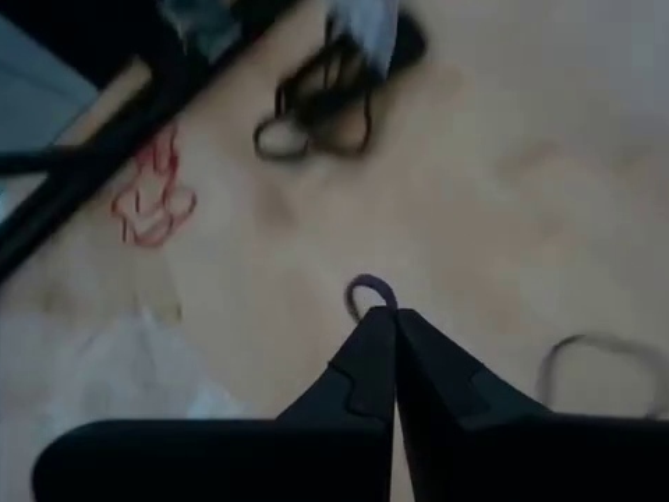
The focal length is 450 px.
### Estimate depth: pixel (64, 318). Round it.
47 centimetres

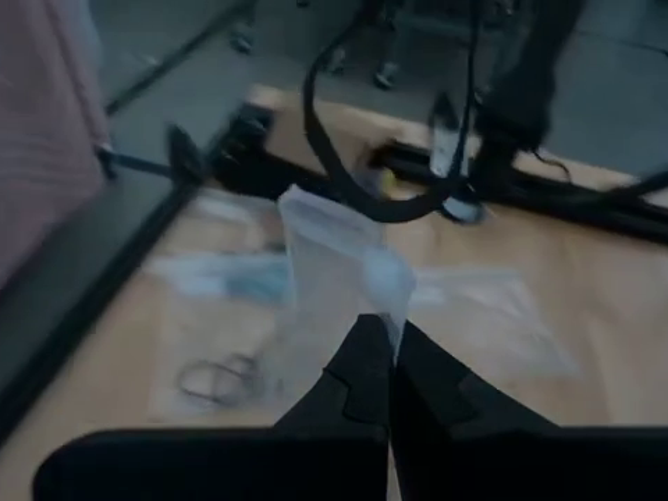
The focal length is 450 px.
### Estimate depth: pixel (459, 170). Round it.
63 centimetres

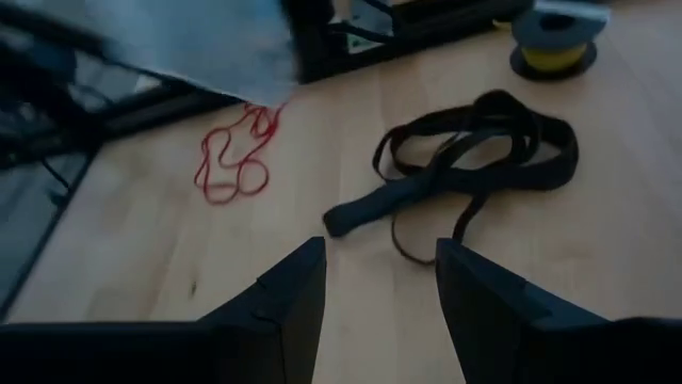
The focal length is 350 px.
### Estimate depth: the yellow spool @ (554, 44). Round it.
28 centimetres

